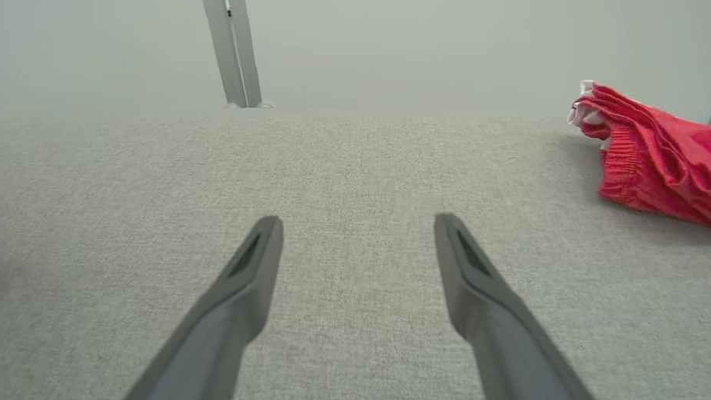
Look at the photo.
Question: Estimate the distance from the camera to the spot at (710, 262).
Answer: Estimated at 234 millimeters.

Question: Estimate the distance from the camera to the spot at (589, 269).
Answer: Estimated at 227 millimeters.

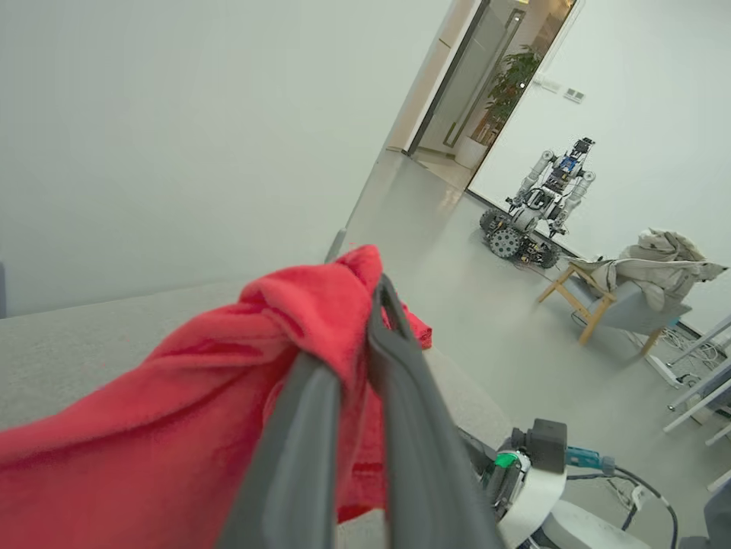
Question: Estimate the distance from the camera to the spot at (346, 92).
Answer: Estimated at 934 millimeters.

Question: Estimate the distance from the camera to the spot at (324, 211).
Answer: Estimated at 1202 millimeters.

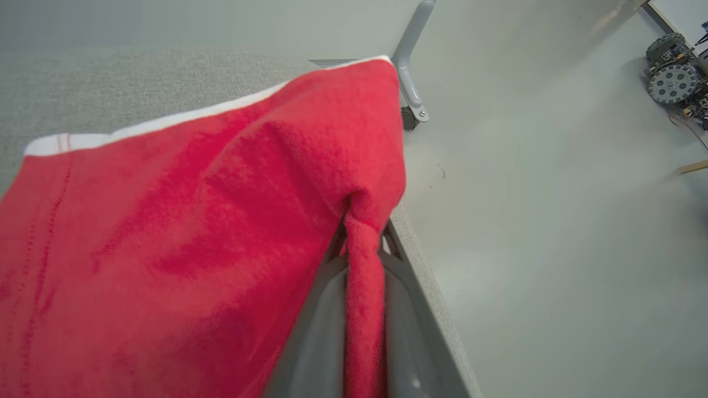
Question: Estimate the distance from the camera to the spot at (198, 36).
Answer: Estimated at 487 millimeters.

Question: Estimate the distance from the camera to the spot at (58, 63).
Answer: Estimated at 168 millimeters.

